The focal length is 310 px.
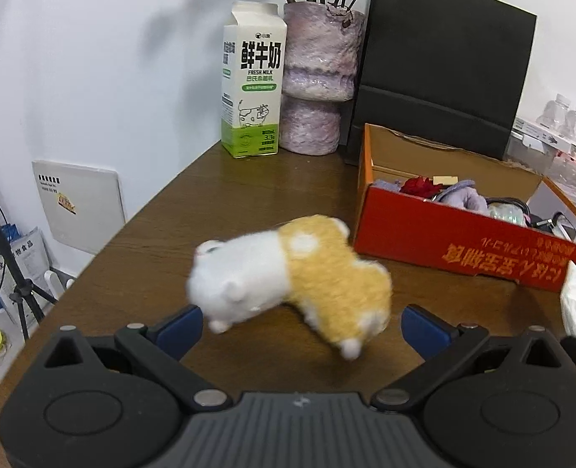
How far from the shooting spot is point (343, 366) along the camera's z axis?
18.9cm

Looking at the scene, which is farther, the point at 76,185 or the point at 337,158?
the point at 76,185

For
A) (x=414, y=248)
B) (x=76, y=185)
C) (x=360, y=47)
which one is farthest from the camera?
(x=76, y=185)

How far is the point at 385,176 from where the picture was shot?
442mm

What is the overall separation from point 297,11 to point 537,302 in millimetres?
470

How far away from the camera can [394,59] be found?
0.376 meters

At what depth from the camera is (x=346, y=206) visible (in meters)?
0.359

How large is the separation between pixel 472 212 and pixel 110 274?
0.313 m

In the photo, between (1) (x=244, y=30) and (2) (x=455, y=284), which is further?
(1) (x=244, y=30)

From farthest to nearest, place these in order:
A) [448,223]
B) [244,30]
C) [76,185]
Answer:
[76,185]
[244,30]
[448,223]

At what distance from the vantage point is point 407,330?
12.8 centimetres

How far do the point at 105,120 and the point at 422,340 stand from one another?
0.803 m

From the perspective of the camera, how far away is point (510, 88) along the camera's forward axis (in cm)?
33.9

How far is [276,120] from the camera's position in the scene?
44.1cm

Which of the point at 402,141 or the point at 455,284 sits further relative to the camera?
the point at 402,141

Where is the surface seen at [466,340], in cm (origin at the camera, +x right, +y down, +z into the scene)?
(5.4, 3.3, 8.0)

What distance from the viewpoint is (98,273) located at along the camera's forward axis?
23.2 centimetres

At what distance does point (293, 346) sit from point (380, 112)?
36.1 cm

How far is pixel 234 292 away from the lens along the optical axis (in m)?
0.187

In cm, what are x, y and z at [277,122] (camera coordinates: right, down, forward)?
(-1.6, -16.6, 44.4)

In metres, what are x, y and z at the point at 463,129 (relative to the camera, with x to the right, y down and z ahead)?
(0.265, -0.159, 0.399)

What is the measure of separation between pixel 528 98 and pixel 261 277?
604 mm

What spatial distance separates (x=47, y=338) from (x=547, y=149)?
0.669 m
